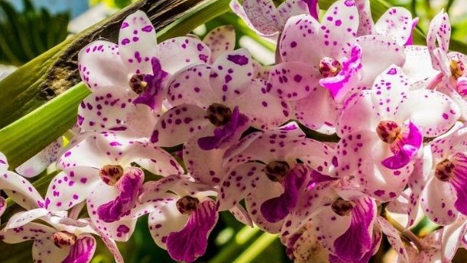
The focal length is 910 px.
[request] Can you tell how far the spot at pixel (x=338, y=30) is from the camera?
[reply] About 7.6 in.
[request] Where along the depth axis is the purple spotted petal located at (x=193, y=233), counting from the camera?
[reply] About 8.0 in.
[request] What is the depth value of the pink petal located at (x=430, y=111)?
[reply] About 7.4 in.
